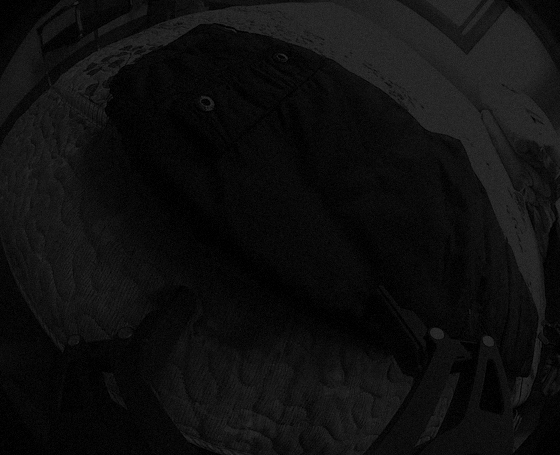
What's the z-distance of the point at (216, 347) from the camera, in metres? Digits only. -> 0.165
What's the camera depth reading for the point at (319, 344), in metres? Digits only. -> 0.192
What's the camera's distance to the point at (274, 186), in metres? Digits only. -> 0.158
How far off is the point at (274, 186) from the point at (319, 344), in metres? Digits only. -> 0.155
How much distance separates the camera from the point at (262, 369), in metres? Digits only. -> 0.169
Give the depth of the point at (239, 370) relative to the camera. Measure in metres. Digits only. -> 0.163
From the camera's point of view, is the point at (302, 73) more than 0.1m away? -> yes
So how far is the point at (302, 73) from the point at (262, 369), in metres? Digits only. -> 0.319
